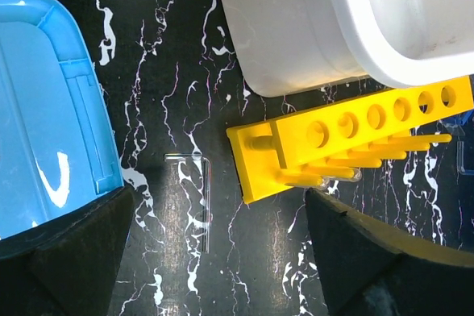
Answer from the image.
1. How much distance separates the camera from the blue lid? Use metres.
0.252m
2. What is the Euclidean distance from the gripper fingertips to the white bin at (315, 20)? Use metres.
0.126m
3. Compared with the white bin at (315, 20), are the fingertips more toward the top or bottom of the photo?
bottom
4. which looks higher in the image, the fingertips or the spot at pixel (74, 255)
the fingertips
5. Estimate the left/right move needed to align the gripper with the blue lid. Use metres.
0.145m left
